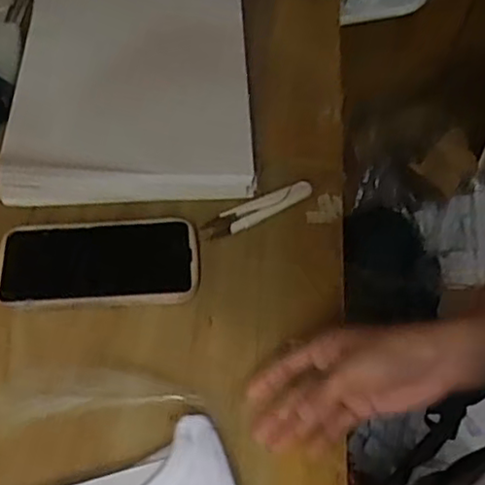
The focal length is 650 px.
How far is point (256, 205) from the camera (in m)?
0.542
